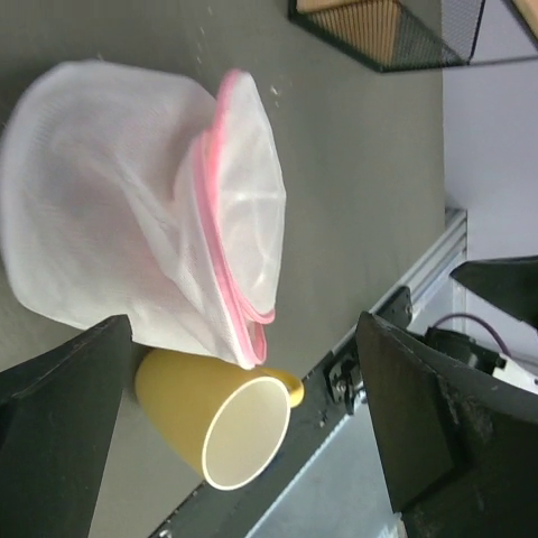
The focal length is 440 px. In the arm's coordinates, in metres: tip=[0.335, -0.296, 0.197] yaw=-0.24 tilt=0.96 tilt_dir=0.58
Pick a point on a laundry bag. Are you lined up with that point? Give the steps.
Laundry bag: pixel (139, 191)
Spot straight below the gripper: (106, 277)
Gap right in the picture ≈ 0.011 m
Gap up in the picture ≈ 0.043 m
Picture right, in the arm's axes = (cos(yaw), sin(yaw)) = (cos(-0.24), sin(-0.24)) = (0.971, -0.238)
Picture up, in the arm's axes = (-sin(yaw), cos(yaw)) = (0.238, 0.971)
Move = gap right × picture right + gap up × picture up = 0.011 × (0.971, -0.238) + 0.043 × (0.238, 0.971) = (0.021, 0.039) m
Target = tip + move = (0.335, -0.296) + (0.021, 0.039) = (0.356, -0.257) m
Length of the move = √(0.021² + 0.039²) = 0.044 m
Lined up (within 0.02 m)? 0.044 ≥ 0.02, so no
